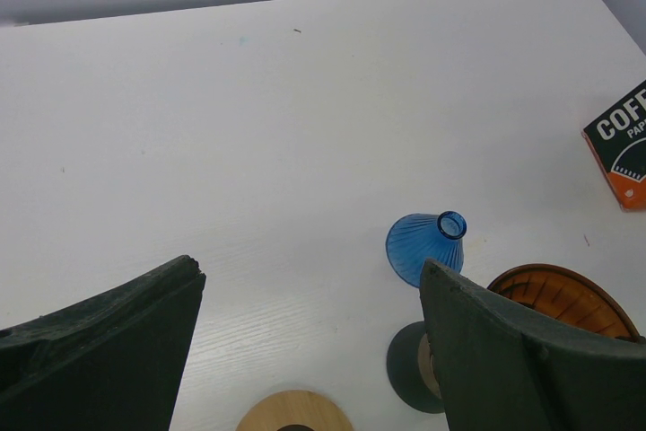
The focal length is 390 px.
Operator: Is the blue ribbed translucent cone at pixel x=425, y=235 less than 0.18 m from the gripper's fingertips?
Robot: no
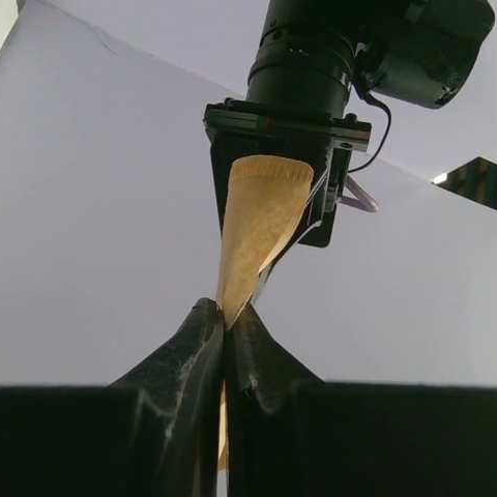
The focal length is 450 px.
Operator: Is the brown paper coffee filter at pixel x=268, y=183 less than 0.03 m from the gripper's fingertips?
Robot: no
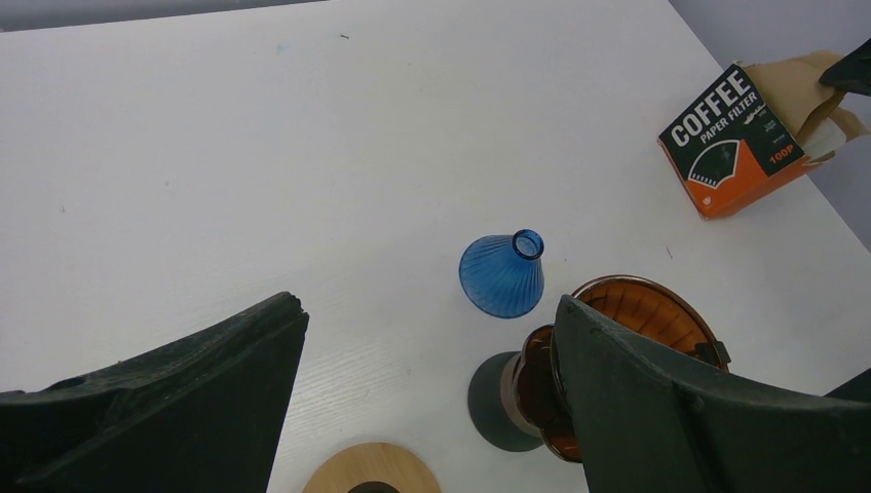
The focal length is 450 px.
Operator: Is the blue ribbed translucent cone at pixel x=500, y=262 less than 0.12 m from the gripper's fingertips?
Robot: no
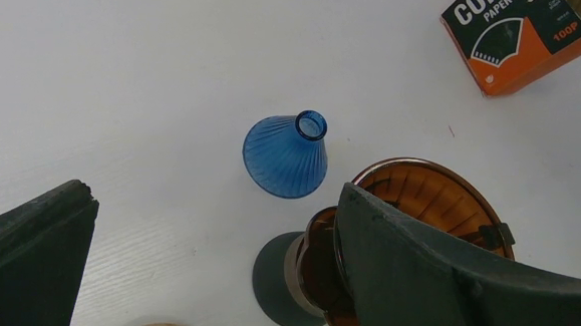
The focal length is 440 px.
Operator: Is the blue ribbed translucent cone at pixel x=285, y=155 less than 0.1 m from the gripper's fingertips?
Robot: no
